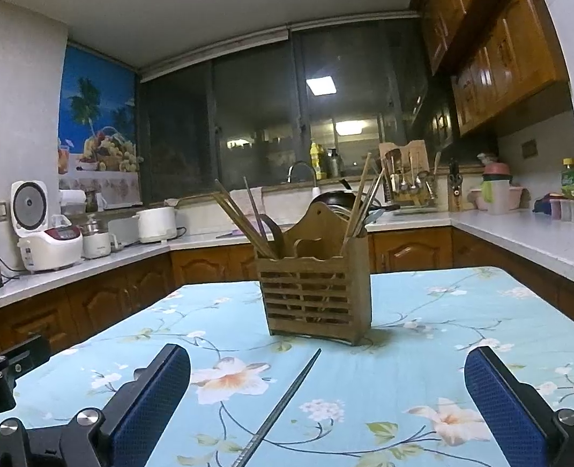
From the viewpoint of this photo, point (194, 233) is 228.5 centimetres away.
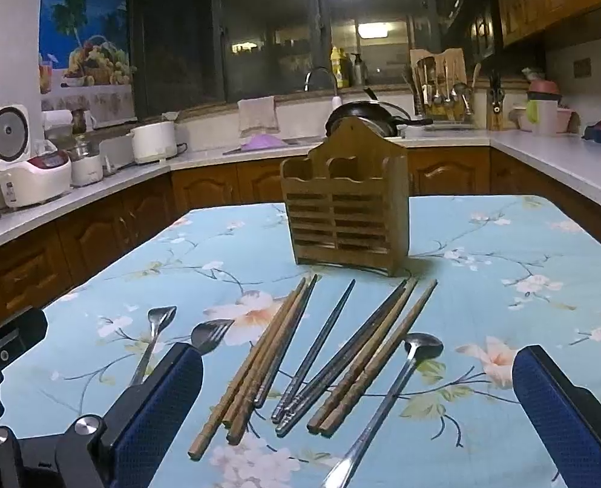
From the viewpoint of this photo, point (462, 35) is 188.5 centimetres away.
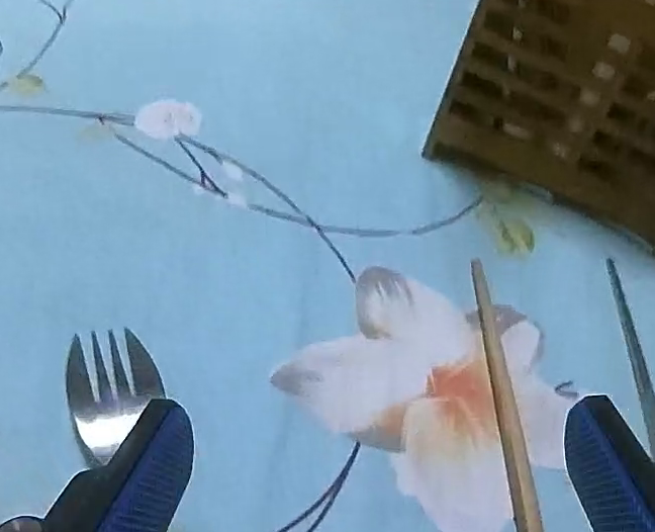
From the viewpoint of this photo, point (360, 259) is 27.9 centimetres away.
